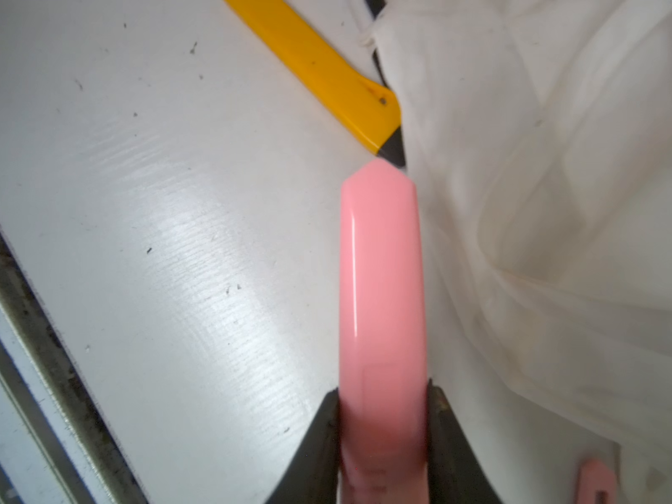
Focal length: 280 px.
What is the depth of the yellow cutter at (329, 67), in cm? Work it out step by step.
Actual size ≈ 2.8 cm
Endpoints: (308, 89), (341, 56)
Size in pixels = √((341 − 308)² + (89 − 56)²) = 47 px
Depth = focal length × actual size / size in pixels = 280 × 2.8 / 47 = 16.7 cm
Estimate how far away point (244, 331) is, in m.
0.178
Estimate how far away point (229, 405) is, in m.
0.176
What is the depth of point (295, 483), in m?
0.060
